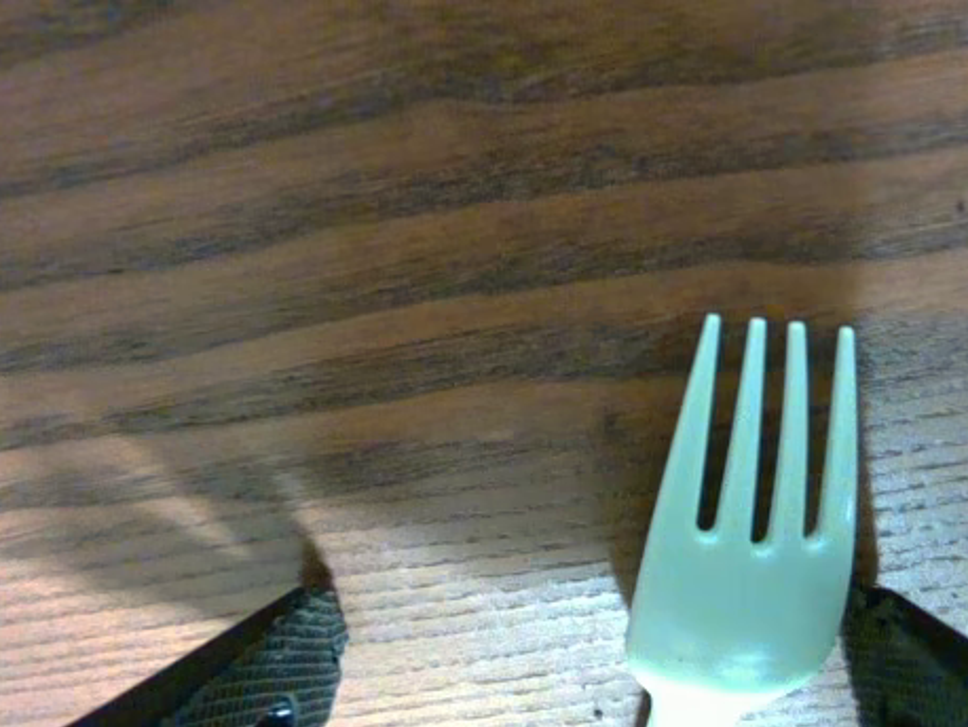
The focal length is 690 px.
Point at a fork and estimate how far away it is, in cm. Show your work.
Location: (738, 599)
Opposite edges: (652, 525), (851, 565)
Apparent size = √((851 − 652)² + (565 − 525)²) = 203 px
Real size ≈ 2.4 cm
Distance = focal length × real size / apparent size = 690 × 2.4 / 203 = 8.2 cm
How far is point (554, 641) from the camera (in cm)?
9.9
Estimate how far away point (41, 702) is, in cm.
10.3
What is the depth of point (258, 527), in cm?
9.0
